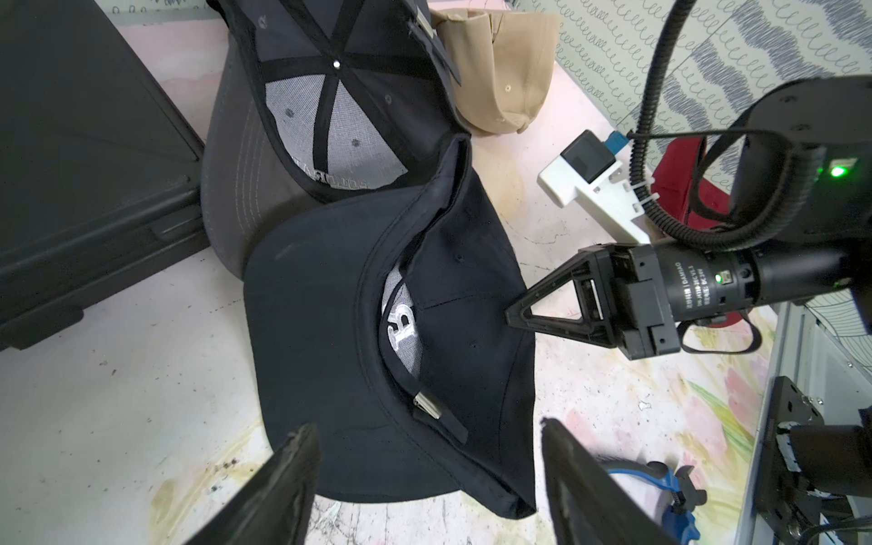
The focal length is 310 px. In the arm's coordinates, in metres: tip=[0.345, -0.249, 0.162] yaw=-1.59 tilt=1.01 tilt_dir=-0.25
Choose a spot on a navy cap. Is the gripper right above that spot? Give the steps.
Navy cap: pixel (306, 307)
Where the gripper would land: (366, 440)
Offset right in the image ≈ -0.048 m
Offset up in the image ≈ 0.071 m
Image right, in the arm's axes = (cos(yaw), sin(yaw)) = (cos(-1.59), sin(-1.59)) = (-0.019, -1.000)
Image up, in the arm's axes = (-sin(yaw), cos(yaw)) = (1.000, -0.019)
Move = offset right · image right + offset up · image up = -0.048 · (-0.019, -1.000) + 0.071 · (1.000, -0.019) = (0.072, 0.047) m
Goal = tip + move = (0.345, -0.249) + (0.072, 0.047) = (0.417, -0.202) m
Length of the move = √(0.072² + 0.047²) = 0.086 m
Lined up (within 0.02 m)? 0.086 ≥ 0.02, so no
